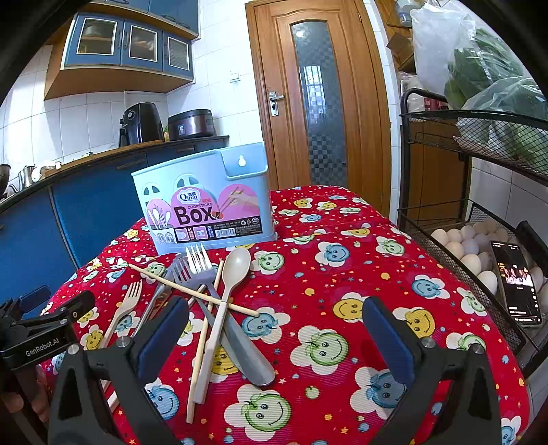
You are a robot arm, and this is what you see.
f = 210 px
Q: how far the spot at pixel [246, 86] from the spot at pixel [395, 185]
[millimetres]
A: Roughly 1238 millimeters
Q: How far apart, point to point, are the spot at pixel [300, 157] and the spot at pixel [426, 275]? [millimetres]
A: Roughly 1326 millimeters
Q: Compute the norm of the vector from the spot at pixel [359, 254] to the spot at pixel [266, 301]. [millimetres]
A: Roughly 117 millimeters
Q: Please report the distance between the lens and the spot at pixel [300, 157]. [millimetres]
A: Roughly 1355 millimeters
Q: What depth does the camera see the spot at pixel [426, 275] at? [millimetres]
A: Roughly 163 millimeters
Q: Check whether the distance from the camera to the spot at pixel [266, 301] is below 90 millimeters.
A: No
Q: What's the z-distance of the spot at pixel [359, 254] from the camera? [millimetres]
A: Roughly 223 millimeters
